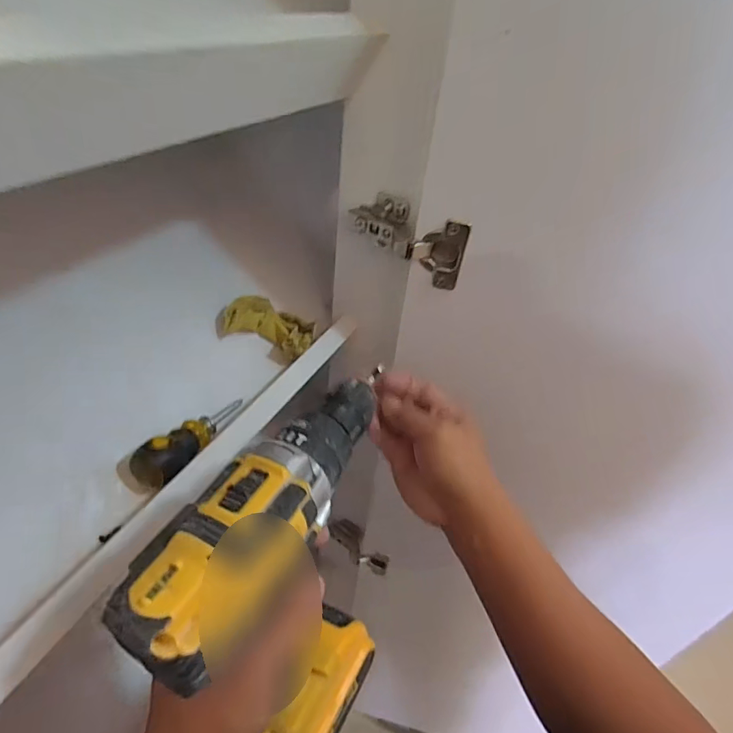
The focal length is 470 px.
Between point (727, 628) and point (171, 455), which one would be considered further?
point (727, 628)

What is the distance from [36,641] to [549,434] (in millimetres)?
690

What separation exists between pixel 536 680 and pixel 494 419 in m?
0.47

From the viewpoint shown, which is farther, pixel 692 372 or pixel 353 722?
pixel 353 722

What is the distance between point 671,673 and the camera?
1.55 m

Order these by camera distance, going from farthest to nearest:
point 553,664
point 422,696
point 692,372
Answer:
point 422,696 → point 692,372 → point 553,664

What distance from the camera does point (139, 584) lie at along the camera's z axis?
0.686 ft

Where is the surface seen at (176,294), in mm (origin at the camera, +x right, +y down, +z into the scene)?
(-167, -63, 415)

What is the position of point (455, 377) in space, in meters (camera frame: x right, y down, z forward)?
(0.151, 0.018, 0.807)

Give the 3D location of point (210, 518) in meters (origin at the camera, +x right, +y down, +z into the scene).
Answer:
(-0.075, 0.074, 0.229)

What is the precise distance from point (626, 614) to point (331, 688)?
1.791ft

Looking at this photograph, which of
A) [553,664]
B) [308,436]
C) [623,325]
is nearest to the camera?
[308,436]

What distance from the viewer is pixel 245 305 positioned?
1.475ft

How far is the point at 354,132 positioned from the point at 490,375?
0.48 m

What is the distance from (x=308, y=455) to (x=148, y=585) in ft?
0.32

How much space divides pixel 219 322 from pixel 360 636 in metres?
0.29

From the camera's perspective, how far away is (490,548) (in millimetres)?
352

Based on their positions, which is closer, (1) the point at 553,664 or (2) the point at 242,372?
(1) the point at 553,664

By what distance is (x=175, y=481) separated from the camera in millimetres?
326

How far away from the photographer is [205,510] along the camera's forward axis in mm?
234

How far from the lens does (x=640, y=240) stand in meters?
0.76

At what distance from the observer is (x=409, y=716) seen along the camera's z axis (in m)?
1.18

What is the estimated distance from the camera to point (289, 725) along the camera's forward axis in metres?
0.29
